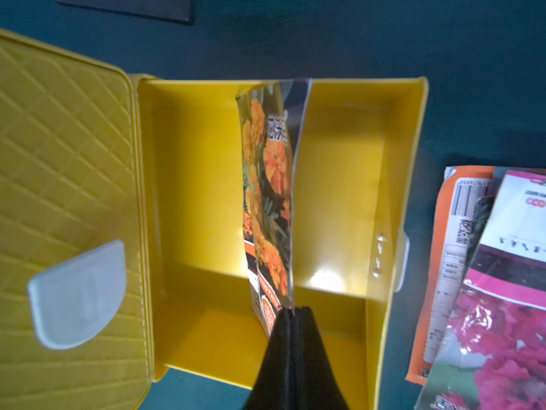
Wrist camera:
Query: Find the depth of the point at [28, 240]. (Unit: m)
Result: 0.09 m
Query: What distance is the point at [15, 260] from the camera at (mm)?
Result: 86 mm
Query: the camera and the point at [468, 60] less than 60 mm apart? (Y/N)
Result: N
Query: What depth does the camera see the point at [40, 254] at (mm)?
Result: 93 mm
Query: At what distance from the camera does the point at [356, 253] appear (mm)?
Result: 181 mm
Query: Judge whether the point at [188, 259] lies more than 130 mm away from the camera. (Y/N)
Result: Y
